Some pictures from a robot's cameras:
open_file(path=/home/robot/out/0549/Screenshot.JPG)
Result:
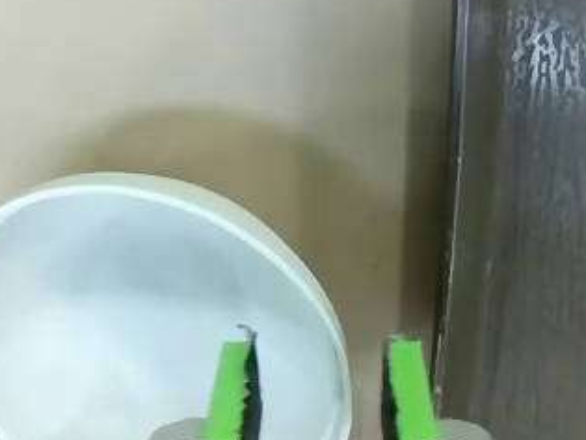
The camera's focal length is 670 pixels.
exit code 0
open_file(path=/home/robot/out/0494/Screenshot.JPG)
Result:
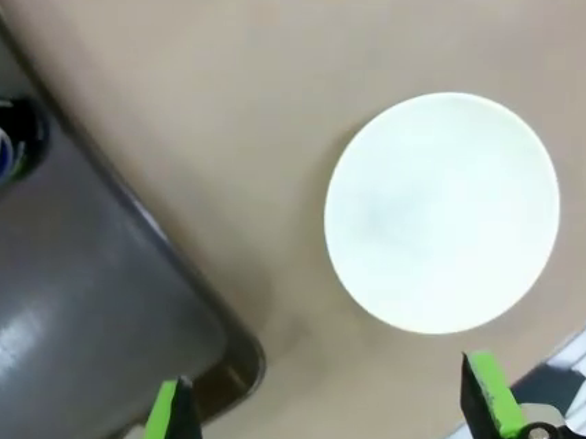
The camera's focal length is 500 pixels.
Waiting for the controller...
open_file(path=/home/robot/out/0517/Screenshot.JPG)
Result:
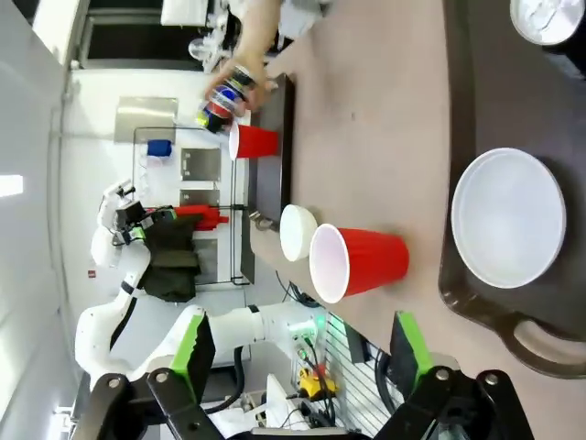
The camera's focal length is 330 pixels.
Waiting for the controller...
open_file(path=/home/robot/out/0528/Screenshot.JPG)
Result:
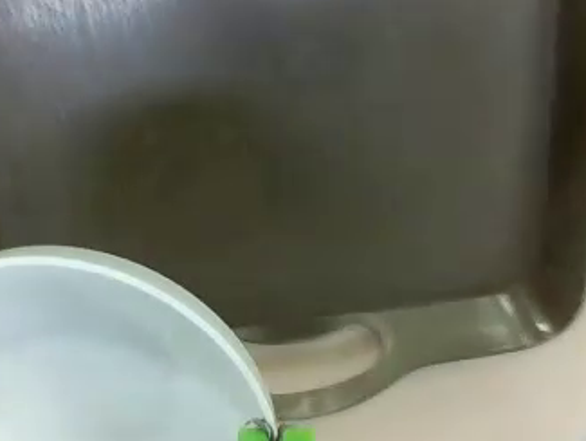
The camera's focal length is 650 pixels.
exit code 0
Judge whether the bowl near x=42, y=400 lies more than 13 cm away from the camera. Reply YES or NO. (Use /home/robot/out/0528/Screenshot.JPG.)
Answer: YES.
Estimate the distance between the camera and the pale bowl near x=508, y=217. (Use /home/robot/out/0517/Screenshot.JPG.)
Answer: Around 27.4 cm.
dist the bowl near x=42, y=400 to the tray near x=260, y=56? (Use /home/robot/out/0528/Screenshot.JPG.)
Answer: Around 15.7 cm.
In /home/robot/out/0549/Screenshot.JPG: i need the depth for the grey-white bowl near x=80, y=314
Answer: Around 21.1 cm.
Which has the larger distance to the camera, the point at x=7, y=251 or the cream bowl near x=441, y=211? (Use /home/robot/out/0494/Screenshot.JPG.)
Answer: The point at x=7, y=251.
